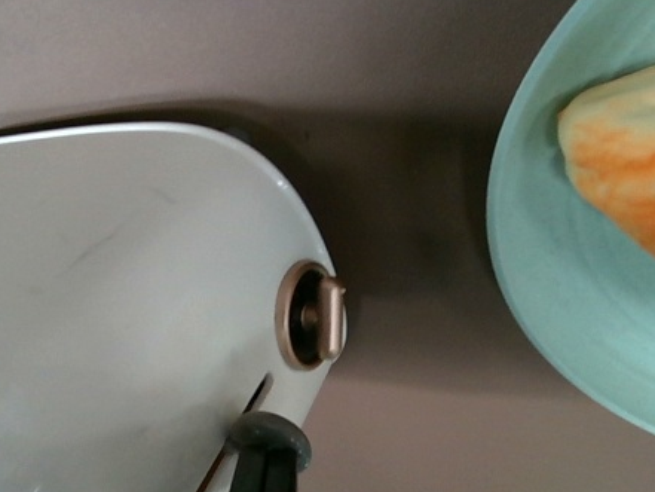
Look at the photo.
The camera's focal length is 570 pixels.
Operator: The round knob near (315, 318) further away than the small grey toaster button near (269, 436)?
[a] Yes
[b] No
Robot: a
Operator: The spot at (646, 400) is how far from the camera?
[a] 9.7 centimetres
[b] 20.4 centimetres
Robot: b
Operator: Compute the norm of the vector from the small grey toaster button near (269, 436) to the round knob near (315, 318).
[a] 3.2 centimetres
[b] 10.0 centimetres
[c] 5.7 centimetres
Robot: c
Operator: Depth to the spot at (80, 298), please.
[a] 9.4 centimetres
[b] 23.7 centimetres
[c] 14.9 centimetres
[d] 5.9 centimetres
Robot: c
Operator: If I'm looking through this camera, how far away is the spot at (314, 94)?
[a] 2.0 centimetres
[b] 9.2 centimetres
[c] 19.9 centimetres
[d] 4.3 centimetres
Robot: c
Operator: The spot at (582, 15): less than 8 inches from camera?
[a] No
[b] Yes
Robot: b
